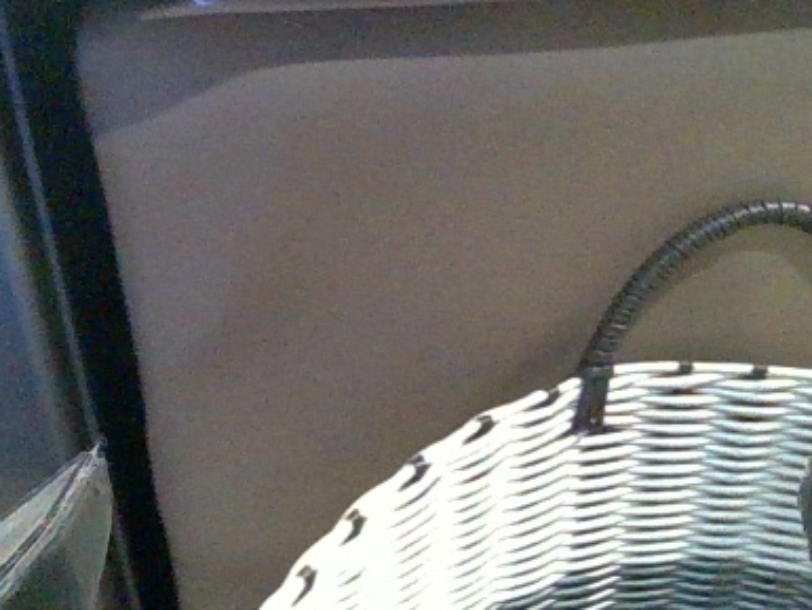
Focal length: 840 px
Which half, top or bottom, does the white woven basket seen at x=578, y=570 occupy after the frame is given a three-quarter turn clockwise?
top

Is the white woven basket seen at x=578, y=570 neither left of the centre nor in the exact middle of the photo?
yes

